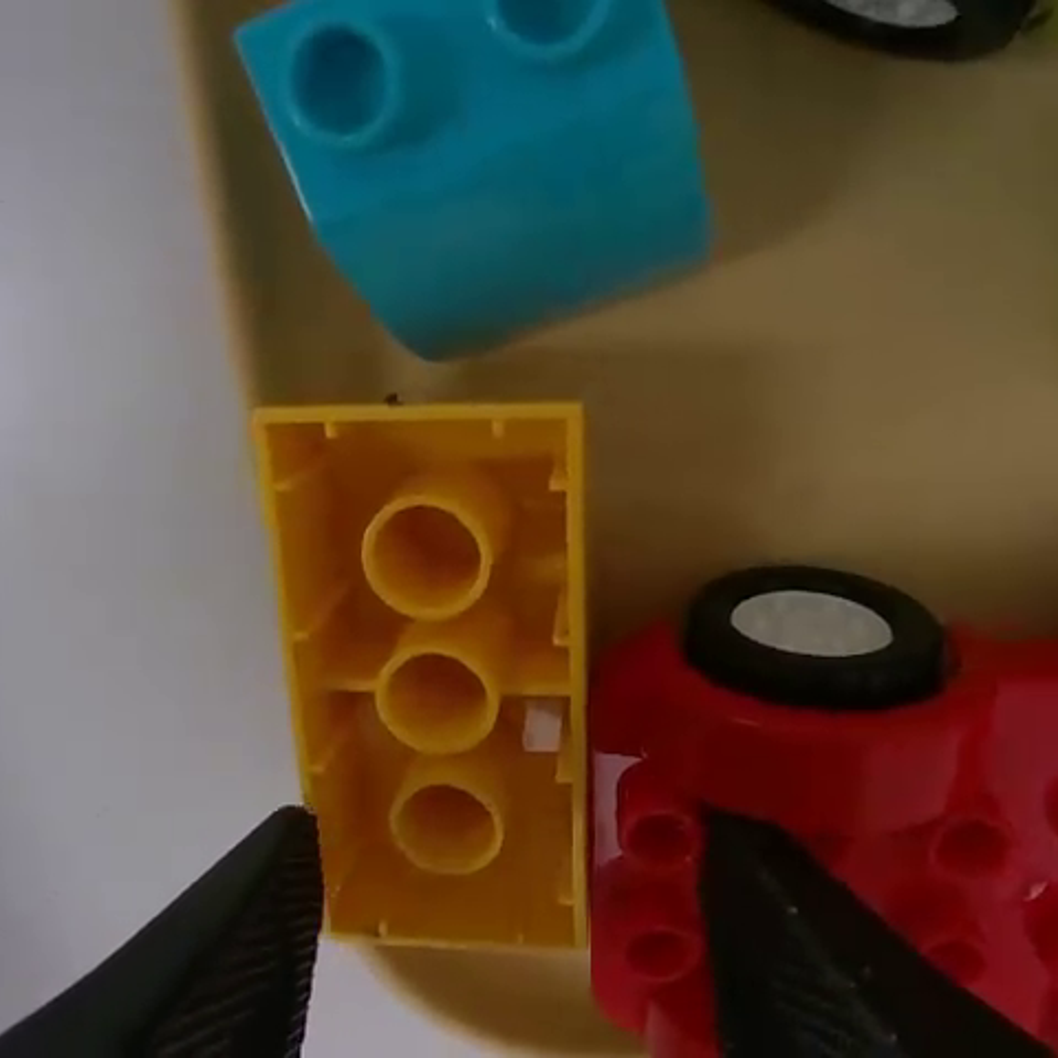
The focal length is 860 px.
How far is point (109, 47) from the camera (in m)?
0.099
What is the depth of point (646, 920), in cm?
9.1
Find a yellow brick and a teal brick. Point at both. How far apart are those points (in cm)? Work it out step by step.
Yellow brick: at (441, 554), depth: about 8.9 cm
Teal brick: at (501, 166), depth: about 7.0 cm
Gap in the image plane: about 3.3 cm
Depth gap = 8.9 - 7.0 = 1.9 cm
Total distance = sqrt(gap in the image plane^2 + depth gap^2) = sqrt(3.3^2 + 1.9^2) = 3.8 cm
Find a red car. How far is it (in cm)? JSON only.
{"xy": [931, 761], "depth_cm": 7.8}
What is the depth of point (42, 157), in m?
0.104
